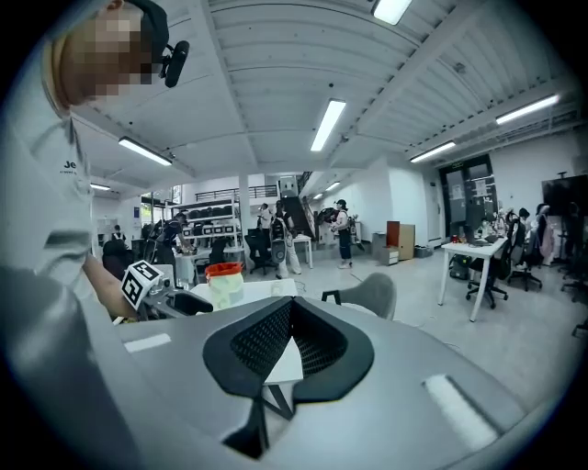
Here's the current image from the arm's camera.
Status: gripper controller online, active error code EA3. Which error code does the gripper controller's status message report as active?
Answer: The active error code is EA3.
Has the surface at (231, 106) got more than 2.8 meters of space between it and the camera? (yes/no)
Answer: No.
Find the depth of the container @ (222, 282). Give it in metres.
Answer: In this image, the depth of the container @ (222, 282) is roughly 0.60 meters.
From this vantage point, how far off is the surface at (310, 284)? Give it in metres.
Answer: The estimated depth of the surface at (310, 284) from the camera is 2.51 meters.
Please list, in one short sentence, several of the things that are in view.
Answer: In view are a black gripper, a person in a light-coloured shirt, a cube with black-and-white markers, tables, chairs, shelves, and ceiling lights.
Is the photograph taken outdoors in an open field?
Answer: No, the photograph is taken inside a room.
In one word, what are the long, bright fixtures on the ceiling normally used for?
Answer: Lighting
